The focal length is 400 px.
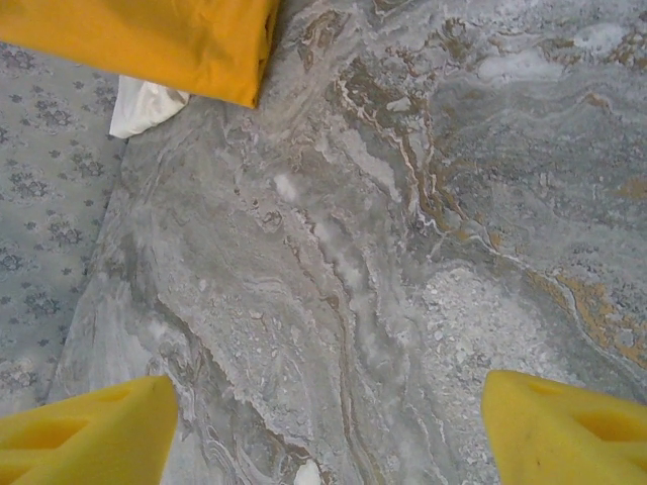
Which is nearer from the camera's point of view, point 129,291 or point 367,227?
point 367,227

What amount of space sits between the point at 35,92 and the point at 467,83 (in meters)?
0.652

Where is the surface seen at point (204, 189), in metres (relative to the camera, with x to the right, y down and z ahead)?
(-0.111, -0.050, 0.365)

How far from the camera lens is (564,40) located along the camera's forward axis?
0.161 metres

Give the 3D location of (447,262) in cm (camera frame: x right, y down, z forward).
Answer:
(5.3, 0.8, 17.2)

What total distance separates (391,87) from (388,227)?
0.279 ft

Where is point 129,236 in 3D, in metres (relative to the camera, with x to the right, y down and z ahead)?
(-0.240, -0.007, 0.484)

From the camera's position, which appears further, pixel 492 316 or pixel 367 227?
pixel 367 227

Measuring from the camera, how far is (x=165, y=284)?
37.5 centimetres

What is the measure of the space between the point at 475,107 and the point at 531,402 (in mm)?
146

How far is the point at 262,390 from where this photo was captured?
0.237m

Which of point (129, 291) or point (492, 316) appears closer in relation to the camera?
point (492, 316)

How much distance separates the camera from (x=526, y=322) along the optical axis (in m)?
0.144

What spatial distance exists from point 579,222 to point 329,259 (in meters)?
0.125

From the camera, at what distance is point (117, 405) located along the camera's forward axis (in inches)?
2.91

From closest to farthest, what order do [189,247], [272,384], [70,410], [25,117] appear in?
[70,410] < [272,384] < [189,247] < [25,117]

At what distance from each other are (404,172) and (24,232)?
0.626 meters

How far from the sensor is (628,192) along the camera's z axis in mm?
132

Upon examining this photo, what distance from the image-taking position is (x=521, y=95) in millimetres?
168

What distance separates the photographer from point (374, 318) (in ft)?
0.629

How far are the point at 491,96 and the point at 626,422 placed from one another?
0.149 meters

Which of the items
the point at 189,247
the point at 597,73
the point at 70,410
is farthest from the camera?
the point at 189,247

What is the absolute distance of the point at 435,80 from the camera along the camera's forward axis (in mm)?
204
